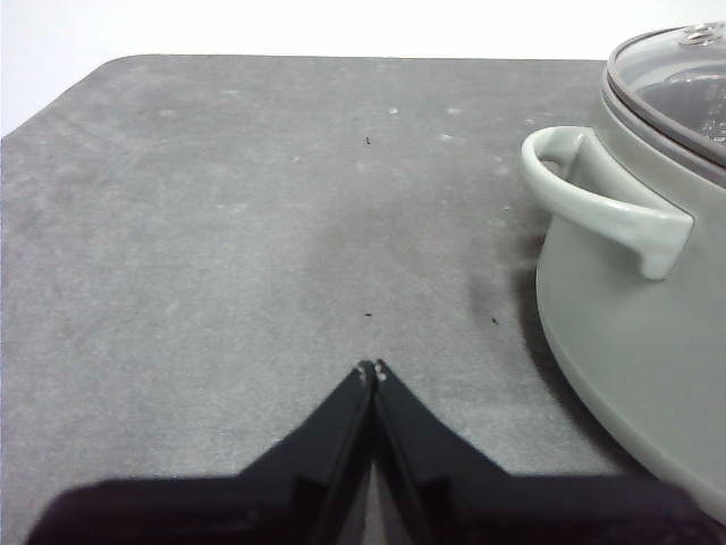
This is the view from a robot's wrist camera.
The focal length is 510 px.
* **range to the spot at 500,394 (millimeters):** 260
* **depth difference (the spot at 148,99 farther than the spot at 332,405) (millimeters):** 473
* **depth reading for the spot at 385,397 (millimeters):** 107
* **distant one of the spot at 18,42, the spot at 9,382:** spot at 18,42
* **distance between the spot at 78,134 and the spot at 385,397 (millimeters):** 506
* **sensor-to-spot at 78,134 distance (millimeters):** 495
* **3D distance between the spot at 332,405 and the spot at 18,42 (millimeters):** 842
